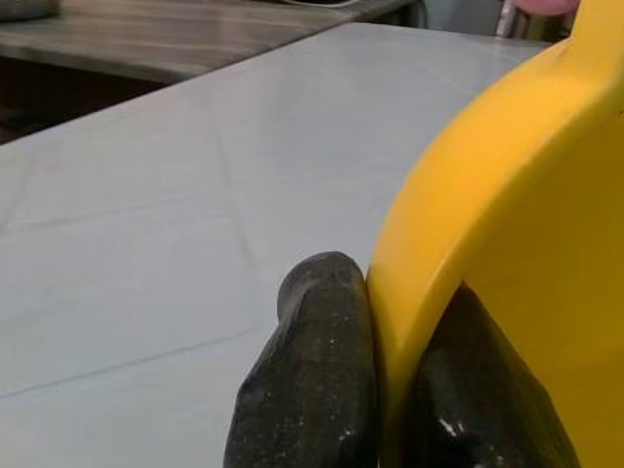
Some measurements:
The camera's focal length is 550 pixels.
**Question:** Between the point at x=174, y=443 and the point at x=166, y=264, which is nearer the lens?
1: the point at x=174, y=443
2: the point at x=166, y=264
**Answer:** 1

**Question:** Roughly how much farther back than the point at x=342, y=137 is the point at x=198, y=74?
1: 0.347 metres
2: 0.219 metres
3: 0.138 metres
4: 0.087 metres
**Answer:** 3

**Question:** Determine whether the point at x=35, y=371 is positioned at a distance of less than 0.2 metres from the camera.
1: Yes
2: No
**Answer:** 1

